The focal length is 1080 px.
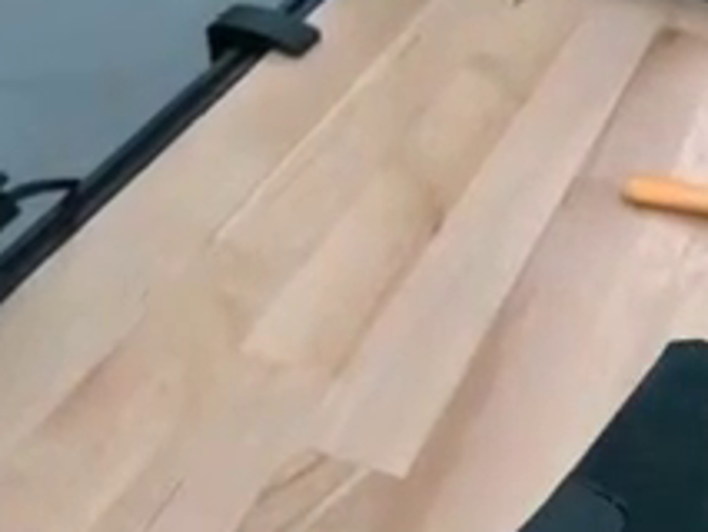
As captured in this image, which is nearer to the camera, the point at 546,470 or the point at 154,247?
the point at 546,470

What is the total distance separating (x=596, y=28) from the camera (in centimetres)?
67.9

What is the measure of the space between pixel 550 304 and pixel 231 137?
20.6cm

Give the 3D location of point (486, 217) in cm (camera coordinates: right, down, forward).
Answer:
(6.9, -2.5, 55.0)

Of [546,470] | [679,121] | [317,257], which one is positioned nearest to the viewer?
[546,470]

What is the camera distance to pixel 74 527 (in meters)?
0.435

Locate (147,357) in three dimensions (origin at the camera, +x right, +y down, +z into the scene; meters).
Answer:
(-0.083, 0.038, 0.494)

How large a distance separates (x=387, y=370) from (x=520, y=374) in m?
0.058

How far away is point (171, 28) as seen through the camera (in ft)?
8.094

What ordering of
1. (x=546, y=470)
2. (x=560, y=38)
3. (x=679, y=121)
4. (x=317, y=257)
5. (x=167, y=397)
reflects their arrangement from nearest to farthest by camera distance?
(x=546, y=470) < (x=167, y=397) < (x=317, y=257) < (x=679, y=121) < (x=560, y=38)

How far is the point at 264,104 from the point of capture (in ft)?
2.066

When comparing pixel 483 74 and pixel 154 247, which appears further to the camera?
pixel 483 74

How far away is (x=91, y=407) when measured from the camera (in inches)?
18.75

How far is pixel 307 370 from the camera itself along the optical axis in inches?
19.04

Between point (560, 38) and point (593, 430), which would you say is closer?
point (593, 430)

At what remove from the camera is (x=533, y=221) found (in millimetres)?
546

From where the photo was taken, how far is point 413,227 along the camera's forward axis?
54.7cm

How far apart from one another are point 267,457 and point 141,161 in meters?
0.206

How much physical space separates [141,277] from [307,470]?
0.137 metres

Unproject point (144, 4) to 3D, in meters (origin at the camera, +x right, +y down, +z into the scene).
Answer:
(-0.447, -0.586, 2.541)

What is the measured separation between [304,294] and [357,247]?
39 mm

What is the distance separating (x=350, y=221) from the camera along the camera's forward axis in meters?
0.553

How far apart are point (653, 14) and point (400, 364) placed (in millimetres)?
346
